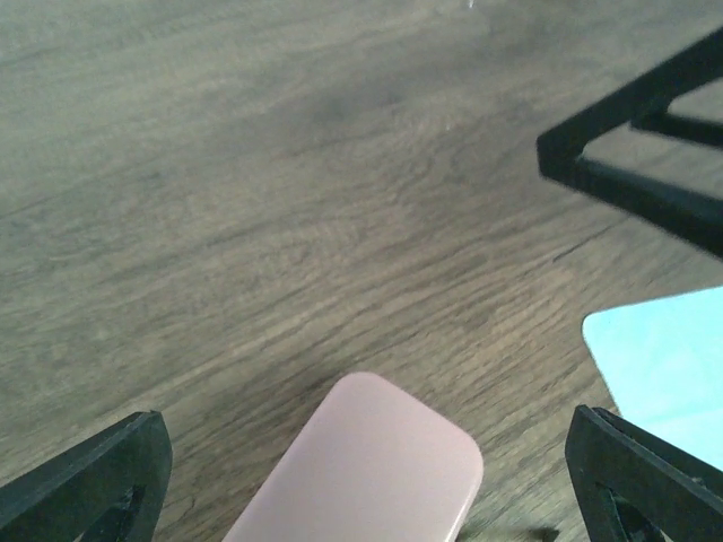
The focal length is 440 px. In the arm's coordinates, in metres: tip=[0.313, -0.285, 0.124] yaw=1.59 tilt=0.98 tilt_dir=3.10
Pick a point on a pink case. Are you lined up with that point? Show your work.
Pink case: pixel (377, 469)
Where the gripper would land, going straight down: (351, 481)
Gap right in the image ≈ 0.010 m
Gap up in the image ≈ 0.004 m
Image right, in the arm's axes = (cos(yaw), sin(yaw)) = (cos(1.59), sin(1.59)) = (-0.019, 1.000)
Image up, in the arm's axes = (-sin(yaw), cos(yaw)) = (-1.000, -0.019)
Move = gap right × image right + gap up × image up = 0.010 × (-0.019, 1.000) + 0.004 × (-1.000, -0.019) = (-0.004, 0.010) m
New position = tip + move = (0.313, -0.285) + (-0.004, 0.010) = (0.309, -0.275) m
Length of the move = √((-0.004)² + 0.010²) = 0.011 m
Lined up (within 0.02 m)? 0.011 < 0.02, so yes
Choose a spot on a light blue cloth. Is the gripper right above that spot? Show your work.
Light blue cloth: pixel (656, 350)
Where the gripper would land, going straight down: (351, 481)
Gap right in the image ≈ 0.163 m
Gap up in the image ≈ 0.065 m
Image right, in the arm's axes = (cos(yaw), sin(yaw)) = (cos(1.59), sin(1.59)) = (-0.019, 1.000)
Image up, in the arm's axes = (-sin(yaw), cos(yaw)) = (-1.000, -0.019)
Move = gap right × image right + gap up × image up = 0.163 × (-0.019, 1.000) + 0.065 × (-1.000, -0.019) = (-0.068, 0.162) m
New position = tip + move = (0.313, -0.285) + (-0.068, 0.162) = (0.245, -0.123) m
Length of the move = √((-0.068)² + 0.162²) = 0.176 m
Lined up (within 0.02 m)? 0.176 ≥ 0.02, so no
